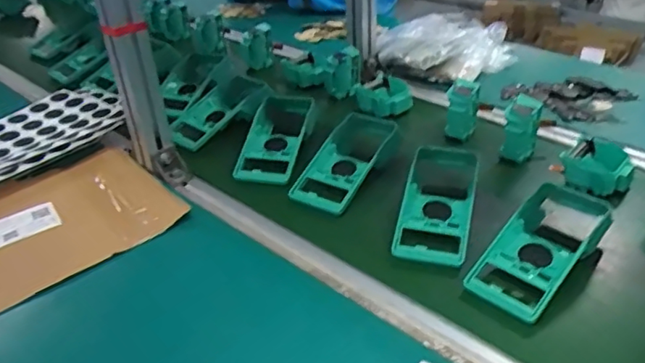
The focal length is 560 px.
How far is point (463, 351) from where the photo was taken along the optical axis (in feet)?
1.693

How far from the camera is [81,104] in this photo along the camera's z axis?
90.7 cm

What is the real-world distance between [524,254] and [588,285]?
80mm

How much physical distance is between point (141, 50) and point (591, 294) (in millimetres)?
616

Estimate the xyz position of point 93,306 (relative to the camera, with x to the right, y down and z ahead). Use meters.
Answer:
(-0.269, 0.146, 0.662)

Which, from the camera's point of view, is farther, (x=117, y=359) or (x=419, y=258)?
(x=117, y=359)

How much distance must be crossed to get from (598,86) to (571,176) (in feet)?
1.083

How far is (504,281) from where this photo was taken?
1.983 ft

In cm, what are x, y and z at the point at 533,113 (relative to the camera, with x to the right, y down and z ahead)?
(28.9, -9.3, 76.4)

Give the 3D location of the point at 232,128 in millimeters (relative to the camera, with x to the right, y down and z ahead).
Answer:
(-142, -83, 889)

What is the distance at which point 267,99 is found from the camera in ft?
2.933

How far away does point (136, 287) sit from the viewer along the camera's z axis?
694 millimetres

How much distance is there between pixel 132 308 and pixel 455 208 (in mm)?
417

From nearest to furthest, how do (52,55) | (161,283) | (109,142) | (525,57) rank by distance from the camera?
(161,283) < (109,142) < (525,57) < (52,55)

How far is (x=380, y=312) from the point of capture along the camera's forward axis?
1.862ft

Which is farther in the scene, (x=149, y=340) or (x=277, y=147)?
(x=277, y=147)

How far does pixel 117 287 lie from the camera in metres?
0.676

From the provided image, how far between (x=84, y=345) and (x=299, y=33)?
0.866 meters

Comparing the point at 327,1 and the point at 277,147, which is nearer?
the point at 277,147

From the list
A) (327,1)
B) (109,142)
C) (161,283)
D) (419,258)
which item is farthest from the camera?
(327,1)

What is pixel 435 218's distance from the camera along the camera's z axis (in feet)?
2.178

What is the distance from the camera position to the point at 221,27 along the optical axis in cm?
127.1

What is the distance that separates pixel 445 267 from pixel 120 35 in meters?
0.473
